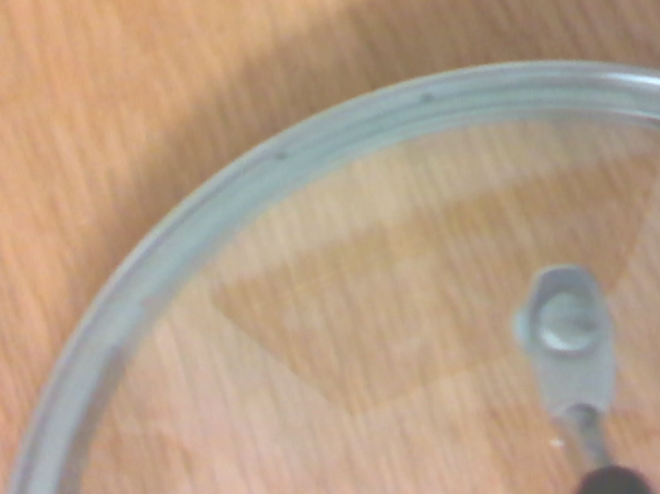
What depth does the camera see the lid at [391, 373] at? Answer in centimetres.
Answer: It's 20.0 centimetres away.
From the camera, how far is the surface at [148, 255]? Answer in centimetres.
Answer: Around 19.5 centimetres.
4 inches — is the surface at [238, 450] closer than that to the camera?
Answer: No
